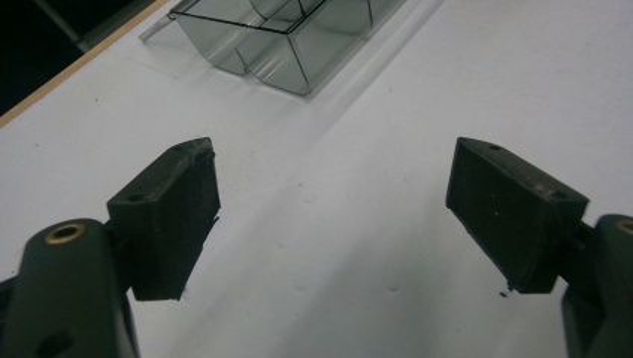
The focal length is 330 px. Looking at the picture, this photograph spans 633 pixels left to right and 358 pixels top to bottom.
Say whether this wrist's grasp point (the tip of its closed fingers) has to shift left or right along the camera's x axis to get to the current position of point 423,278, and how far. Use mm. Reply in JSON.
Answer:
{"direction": "right", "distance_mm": 34}

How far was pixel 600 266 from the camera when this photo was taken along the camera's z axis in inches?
2.44

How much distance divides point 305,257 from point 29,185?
0.227 meters

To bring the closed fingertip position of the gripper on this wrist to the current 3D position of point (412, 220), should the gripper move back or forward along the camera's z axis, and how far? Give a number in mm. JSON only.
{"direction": "forward", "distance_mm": 23}

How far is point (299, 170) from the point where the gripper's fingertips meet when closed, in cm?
5.8

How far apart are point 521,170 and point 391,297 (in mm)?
63

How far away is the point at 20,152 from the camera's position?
0.266m

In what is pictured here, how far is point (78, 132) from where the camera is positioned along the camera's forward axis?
258mm

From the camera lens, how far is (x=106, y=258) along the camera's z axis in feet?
0.199

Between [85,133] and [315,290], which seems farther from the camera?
[85,133]

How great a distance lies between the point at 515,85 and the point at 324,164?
0.324 feet

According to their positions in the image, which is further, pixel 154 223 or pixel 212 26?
pixel 212 26

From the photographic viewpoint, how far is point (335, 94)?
18.9 cm

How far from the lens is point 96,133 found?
0.248 meters

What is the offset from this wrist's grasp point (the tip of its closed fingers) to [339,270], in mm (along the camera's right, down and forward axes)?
(4, 41, 20)

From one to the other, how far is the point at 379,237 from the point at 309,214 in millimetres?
34

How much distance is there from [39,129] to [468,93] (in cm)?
34.2

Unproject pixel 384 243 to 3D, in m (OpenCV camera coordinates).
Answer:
(0.027, 0.026, 0.129)

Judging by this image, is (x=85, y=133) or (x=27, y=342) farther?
(x=85, y=133)

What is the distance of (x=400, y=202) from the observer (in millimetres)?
137

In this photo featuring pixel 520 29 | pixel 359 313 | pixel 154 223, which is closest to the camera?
pixel 154 223

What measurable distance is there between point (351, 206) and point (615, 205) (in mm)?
94

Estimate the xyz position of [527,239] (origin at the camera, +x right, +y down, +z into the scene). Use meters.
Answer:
(0.049, 0.014, 0.074)

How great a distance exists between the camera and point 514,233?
0.256 ft

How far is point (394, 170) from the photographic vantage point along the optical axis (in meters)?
0.147

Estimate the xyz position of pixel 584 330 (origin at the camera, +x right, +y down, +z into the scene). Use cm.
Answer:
(5.3, 3.0, 6.4)

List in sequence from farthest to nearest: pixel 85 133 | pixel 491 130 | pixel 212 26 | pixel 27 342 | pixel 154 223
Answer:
pixel 85 133, pixel 212 26, pixel 491 130, pixel 154 223, pixel 27 342
